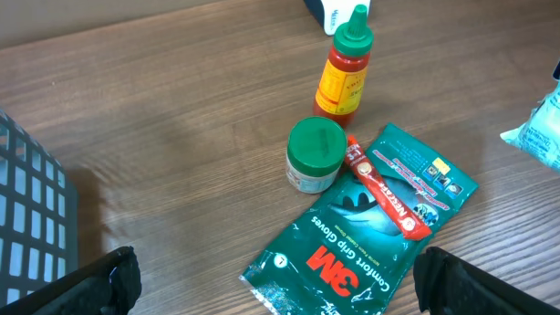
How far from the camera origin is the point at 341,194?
0.37m

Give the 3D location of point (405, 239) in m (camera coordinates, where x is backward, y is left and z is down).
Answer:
(-0.344, -0.147, 0.096)

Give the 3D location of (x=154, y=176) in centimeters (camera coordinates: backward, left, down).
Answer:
(-40.0, 16.9, 2.6)

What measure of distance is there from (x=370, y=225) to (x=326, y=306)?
0.11 meters

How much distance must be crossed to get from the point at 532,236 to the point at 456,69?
0.892 ft

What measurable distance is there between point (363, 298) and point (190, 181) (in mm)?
254

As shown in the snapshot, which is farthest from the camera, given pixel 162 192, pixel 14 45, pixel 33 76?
pixel 14 45

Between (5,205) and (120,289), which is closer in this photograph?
(120,289)

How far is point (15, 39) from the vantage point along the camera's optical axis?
0.52 metres

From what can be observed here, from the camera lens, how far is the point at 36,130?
43.4cm

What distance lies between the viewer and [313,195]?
0.39 meters

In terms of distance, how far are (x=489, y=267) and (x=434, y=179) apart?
11.7 centimetres

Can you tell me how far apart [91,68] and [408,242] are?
0.54 m

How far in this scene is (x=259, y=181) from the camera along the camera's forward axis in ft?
1.30

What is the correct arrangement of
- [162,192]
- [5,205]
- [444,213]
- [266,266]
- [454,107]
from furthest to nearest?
[454,107], [162,192], [444,213], [266,266], [5,205]

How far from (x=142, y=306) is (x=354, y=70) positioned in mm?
352

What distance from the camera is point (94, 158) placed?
41.3 centimetres

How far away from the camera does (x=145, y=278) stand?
0.34 m

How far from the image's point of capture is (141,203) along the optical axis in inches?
15.06

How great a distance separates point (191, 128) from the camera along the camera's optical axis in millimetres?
434

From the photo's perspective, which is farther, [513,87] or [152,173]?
[513,87]

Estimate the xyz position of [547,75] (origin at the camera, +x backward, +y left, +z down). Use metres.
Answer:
(-0.477, -0.439, -0.135)

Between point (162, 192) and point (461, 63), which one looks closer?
point (162, 192)
